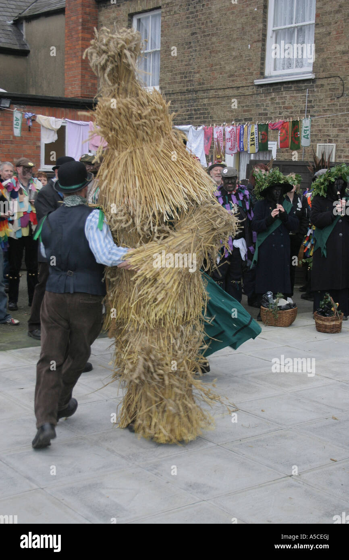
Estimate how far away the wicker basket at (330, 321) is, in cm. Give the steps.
Endpoints: (314, 319), (342, 319)
Real size ≈ 35.9 cm
Apparent size = 342 - 314 = 28 px
Focal length ≈ 630 px
Distance = focal length × real size / apparent size = 630 × 35.9 / 28 = 807.8 cm
